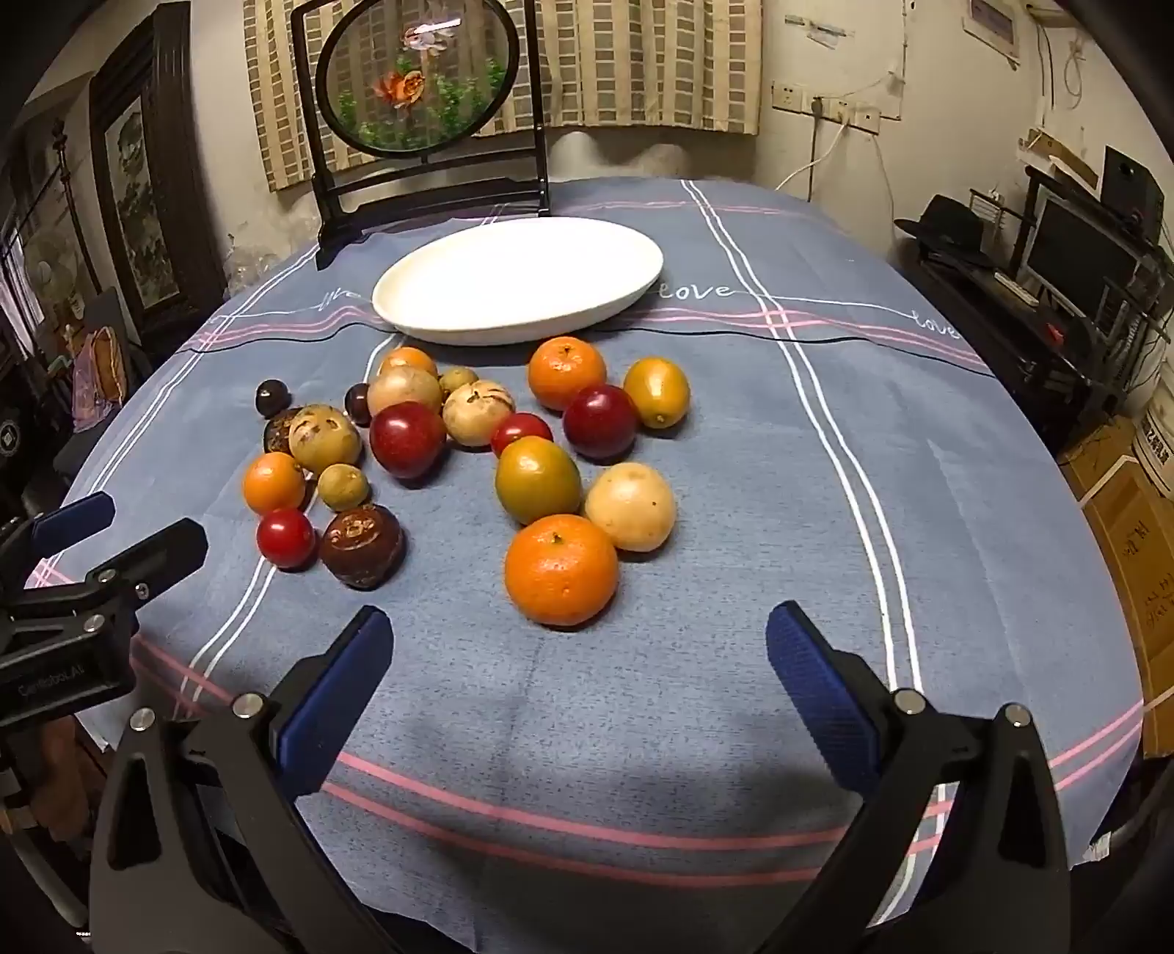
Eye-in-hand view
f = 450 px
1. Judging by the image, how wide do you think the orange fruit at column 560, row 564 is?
around 43 mm
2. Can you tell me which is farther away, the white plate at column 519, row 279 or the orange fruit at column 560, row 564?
the white plate
